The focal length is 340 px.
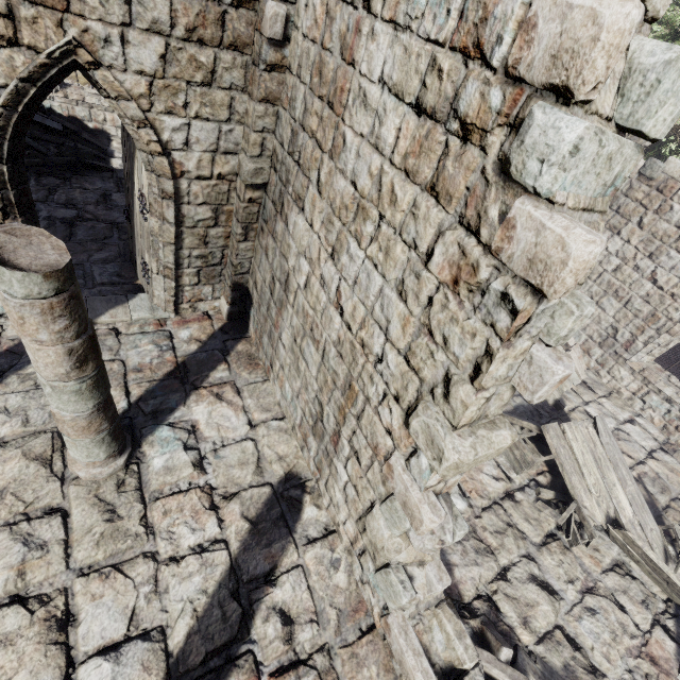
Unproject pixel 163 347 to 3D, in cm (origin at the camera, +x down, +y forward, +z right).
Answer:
(15, 633, -329)

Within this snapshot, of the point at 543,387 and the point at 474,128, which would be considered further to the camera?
the point at 543,387

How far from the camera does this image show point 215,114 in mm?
4840

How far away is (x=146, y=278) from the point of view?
6754 mm

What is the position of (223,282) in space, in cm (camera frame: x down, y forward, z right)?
(-118, 692, -237)

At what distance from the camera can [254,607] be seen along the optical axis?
4.10m

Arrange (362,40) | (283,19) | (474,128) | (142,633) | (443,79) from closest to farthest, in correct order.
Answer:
(474,128) → (443,79) → (362,40) → (142,633) → (283,19)

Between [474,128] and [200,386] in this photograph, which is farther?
[200,386]

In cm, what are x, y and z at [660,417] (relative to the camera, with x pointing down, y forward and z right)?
(208, 916, 863)

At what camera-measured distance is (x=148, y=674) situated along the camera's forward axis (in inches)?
137

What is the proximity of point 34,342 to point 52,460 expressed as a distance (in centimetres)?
258

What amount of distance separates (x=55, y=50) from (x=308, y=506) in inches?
253

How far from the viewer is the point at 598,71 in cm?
164

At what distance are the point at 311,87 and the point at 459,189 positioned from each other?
110 inches

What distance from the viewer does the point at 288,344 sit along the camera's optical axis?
5.43 metres

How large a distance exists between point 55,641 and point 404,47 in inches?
253

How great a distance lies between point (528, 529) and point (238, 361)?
6.03 meters

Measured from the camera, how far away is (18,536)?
3.92 metres

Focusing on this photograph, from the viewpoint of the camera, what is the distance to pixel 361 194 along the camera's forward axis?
3.40 meters

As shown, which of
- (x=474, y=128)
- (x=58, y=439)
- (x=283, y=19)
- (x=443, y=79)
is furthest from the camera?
(x=58, y=439)

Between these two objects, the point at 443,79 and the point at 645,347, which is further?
the point at 645,347

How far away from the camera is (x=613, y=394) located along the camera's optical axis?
9.87m

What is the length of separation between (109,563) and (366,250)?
4639 millimetres
